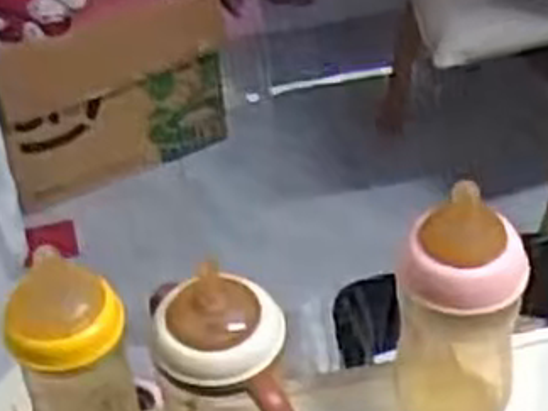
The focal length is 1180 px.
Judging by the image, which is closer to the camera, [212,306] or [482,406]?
[212,306]

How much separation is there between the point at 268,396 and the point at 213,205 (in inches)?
55.74

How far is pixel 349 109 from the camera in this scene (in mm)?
2147

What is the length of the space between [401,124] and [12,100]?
0.74 m

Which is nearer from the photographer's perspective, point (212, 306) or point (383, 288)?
point (212, 306)

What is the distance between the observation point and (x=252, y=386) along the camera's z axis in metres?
0.60

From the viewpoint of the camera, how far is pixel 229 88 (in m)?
2.19

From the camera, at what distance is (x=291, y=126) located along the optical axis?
2.15 metres

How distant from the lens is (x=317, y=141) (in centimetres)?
217.4

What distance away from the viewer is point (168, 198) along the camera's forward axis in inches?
78.14

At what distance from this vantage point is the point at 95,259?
1.86m

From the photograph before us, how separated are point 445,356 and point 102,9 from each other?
4.425 ft

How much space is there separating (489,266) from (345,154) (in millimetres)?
1596

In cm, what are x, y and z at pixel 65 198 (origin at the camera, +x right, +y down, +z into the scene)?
(-34.8, -1.2, 196.1)

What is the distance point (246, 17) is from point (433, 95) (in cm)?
38.0

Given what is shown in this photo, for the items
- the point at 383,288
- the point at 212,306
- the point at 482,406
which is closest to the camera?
the point at 212,306

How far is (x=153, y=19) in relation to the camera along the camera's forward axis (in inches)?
79.56

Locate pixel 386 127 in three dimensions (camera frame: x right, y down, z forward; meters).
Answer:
(0.206, -0.144, 2.170)

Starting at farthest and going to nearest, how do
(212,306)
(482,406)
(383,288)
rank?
(383,288)
(482,406)
(212,306)

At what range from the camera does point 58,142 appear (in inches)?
74.33

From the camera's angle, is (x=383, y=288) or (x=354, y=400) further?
(x=383, y=288)

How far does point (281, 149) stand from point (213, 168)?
0.15 metres

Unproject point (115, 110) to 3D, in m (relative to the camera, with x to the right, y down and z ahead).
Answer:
(-0.257, -0.154, 1.912)
